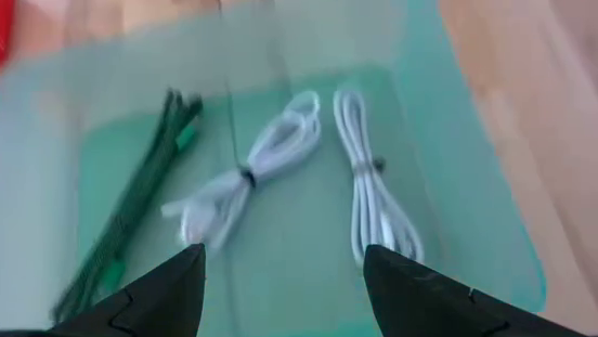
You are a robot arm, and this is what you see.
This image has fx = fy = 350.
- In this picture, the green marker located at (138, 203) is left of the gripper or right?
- Relative to the end effector, the green marker located at (138, 203) falls on the left.
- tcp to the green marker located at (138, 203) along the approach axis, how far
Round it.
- The gripper's remaining advance to be level with the green marker located at (138, 203) is 5 inches.
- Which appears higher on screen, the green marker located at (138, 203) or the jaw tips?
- In the picture, the green marker located at (138, 203) appears higher than the jaw tips.
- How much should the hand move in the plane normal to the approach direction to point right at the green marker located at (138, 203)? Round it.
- Aligning the claw with the green marker located at (138, 203) in the end effector's frame takes 3 inches to the left and 1 inch down.
